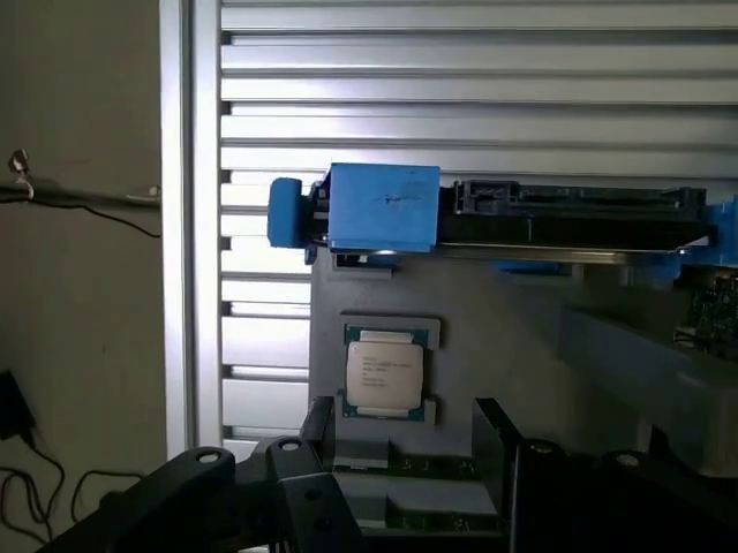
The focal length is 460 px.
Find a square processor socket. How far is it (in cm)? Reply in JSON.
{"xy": [383, 369], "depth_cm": 25.2}
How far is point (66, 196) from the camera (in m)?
0.49
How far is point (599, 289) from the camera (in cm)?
25.3
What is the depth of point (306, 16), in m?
0.26
